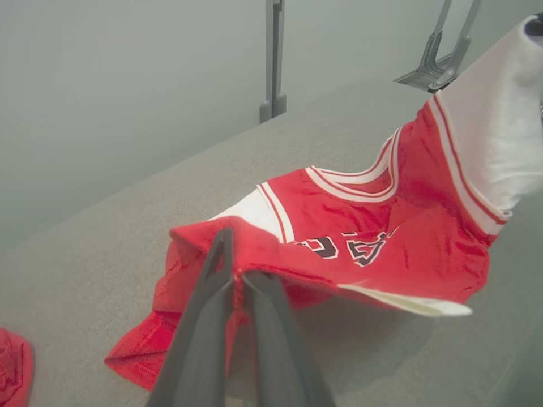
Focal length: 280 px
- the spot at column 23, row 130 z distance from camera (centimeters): 48.0
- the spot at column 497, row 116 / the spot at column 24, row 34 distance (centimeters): 64.7
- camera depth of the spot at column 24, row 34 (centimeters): 40.7
